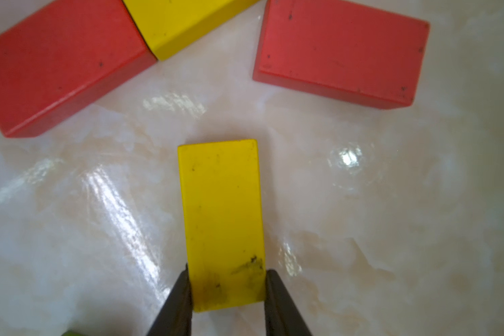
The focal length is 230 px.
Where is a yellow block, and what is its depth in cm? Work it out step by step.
Pixel: (218, 167)
Opposite edges: (216, 142), (231, 306)
Apparent size = sqrt((231 - 216)^2 + (306 - 142)^2) = 165 px
Actual size: about 5.8 cm
Depth = focal length * actual size / apparent size = 230 * 5.8 / 165 = 8.1 cm
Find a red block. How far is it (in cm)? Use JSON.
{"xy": [74, 50], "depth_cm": 8.2}
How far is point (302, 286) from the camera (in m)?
0.108
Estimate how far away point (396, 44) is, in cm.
8.7
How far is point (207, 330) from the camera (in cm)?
10.8
